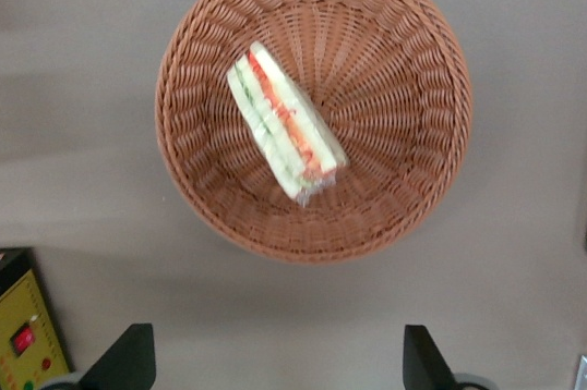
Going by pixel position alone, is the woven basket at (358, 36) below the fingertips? no
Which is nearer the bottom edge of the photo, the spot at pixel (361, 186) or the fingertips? the fingertips
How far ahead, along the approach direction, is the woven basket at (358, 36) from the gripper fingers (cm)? 26.6
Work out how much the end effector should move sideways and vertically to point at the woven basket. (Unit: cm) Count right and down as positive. [5.6, -16.1]
